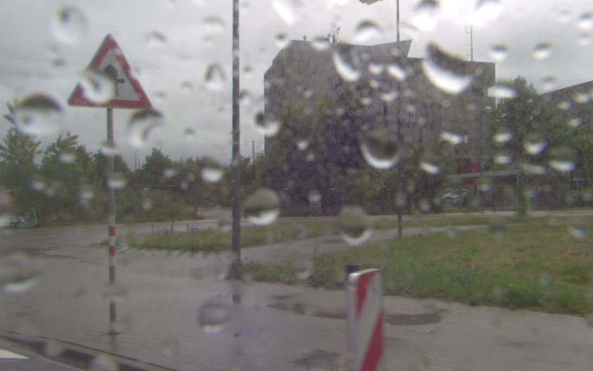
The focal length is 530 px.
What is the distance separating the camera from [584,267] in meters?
9.08

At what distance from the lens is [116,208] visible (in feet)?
100

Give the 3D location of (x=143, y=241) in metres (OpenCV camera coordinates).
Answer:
(-4.77, 1.66, 16.63)

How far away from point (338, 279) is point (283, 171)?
31.5 m

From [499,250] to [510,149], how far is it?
1539cm

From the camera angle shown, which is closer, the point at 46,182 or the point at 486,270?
the point at 486,270

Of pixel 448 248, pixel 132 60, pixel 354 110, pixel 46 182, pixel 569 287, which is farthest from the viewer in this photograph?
pixel 46 182

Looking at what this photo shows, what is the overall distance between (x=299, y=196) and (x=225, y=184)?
31272 millimetres

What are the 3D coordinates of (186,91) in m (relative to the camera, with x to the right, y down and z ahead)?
(-1.19, -0.97, 5.71)

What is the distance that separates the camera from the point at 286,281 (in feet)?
27.2

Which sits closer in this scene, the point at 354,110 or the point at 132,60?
the point at 132,60

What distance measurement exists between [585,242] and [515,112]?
14603mm

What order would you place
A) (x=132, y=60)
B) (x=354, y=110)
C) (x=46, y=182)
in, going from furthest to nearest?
1. (x=46, y=182)
2. (x=354, y=110)
3. (x=132, y=60)

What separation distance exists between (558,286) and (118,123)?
5.74 meters

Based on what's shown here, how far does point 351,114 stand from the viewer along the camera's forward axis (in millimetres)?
23663

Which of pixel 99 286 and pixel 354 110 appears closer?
pixel 99 286

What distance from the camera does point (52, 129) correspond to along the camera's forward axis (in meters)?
5.25

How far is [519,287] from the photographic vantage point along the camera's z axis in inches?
253

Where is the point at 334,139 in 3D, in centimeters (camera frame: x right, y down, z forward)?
(166, -192, 2309)

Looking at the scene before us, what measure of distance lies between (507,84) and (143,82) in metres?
26.9

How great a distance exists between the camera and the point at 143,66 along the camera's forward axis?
18.9 feet

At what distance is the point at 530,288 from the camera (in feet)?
21.5

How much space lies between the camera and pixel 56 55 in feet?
17.8
